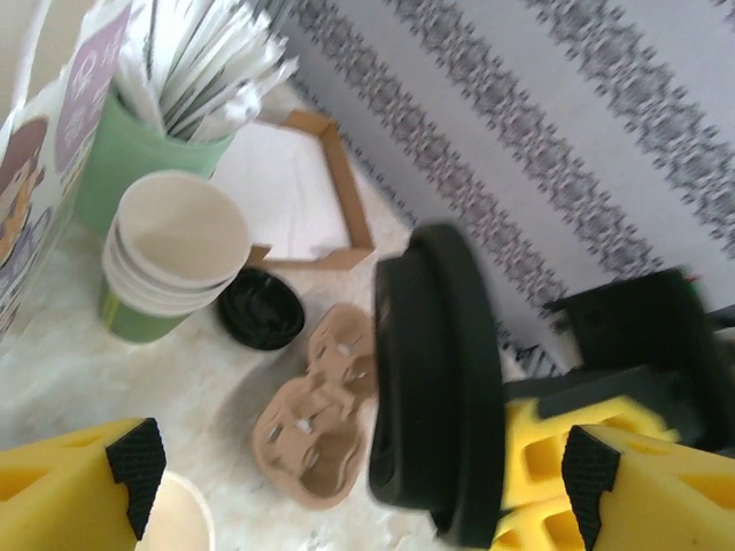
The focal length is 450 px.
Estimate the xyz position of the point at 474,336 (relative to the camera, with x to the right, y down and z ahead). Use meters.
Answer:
(0.026, 0.013, 0.102)

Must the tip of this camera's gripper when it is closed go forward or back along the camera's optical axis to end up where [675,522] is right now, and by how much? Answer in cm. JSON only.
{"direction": "back", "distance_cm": 3.0}

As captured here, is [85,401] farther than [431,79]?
No

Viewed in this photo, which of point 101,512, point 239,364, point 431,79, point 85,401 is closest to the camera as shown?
point 101,512

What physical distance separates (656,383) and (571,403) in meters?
0.03

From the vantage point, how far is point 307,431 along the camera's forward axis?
455mm

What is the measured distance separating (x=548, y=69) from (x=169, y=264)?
0.53 meters

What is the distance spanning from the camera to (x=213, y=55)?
364 mm

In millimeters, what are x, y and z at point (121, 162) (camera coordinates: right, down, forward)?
(-189, -93, 355)

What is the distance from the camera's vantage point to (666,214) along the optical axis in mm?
593

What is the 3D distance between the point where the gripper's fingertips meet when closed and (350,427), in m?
0.37

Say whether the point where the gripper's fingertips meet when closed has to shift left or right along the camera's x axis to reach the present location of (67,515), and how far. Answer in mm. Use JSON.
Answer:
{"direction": "left", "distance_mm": 44}

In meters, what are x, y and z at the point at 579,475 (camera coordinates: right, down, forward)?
(0.044, 0.039, 0.090)

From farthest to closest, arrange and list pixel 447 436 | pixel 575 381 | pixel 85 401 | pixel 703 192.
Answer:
1. pixel 703 192
2. pixel 85 401
3. pixel 575 381
4. pixel 447 436

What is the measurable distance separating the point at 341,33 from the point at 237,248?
1.776 feet

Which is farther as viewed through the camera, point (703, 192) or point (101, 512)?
point (703, 192)

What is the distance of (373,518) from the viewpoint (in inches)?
17.98

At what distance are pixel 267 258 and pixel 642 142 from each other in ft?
1.62

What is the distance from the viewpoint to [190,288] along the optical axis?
0.957 ft

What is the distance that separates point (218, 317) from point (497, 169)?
467mm

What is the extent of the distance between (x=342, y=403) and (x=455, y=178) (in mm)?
435

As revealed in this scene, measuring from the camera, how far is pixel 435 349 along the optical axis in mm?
107

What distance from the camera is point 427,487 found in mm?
106

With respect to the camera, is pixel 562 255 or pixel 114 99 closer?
pixel 114 99

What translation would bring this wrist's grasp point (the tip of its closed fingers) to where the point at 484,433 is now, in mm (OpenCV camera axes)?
(26, -1, 4)

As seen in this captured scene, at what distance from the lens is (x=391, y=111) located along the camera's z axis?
733 mm

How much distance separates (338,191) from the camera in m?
0.62
